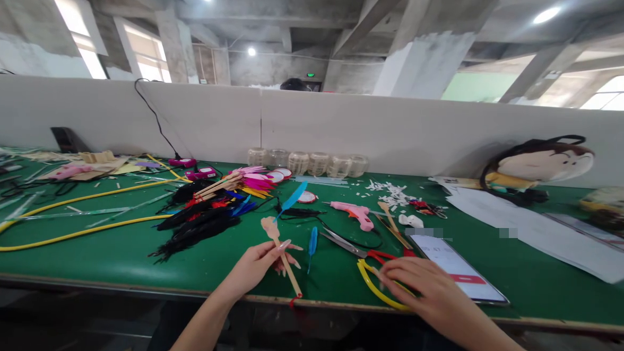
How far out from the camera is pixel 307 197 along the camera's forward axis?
53.8 centimetres

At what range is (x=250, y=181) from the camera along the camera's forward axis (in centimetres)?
49.9

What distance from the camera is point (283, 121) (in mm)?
644

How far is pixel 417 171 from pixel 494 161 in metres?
0.27

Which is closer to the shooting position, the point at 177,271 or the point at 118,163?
the point at 177,271

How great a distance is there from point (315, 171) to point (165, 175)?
1.908 feet

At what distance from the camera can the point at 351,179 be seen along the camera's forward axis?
738 millimetres

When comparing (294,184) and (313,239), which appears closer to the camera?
(313,239)

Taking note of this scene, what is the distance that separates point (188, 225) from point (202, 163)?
18.93 inches

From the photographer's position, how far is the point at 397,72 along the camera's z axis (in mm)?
1821

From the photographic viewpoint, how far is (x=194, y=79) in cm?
356.5

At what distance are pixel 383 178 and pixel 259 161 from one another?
55.0 centimetres

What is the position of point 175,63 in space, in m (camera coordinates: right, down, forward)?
(-2.746, -3.014, 2.839)

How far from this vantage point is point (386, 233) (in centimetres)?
44.5

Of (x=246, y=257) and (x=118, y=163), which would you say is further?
(x=118, y=163)

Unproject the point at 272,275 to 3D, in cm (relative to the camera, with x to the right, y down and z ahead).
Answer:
(-6.6, 21.6, 27.0)

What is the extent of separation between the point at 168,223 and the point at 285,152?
0.49 metres

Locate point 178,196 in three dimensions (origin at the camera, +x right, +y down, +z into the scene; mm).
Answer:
(-382, 82, 420)

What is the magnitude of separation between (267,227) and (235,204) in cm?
18.5

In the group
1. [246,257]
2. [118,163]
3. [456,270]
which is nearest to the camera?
[246,257]

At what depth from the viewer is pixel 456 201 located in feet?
2.19

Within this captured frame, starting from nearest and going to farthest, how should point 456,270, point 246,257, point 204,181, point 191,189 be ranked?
point 246,257, point 456,270, point 191,189, point 204,181

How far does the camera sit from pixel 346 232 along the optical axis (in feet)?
1.40
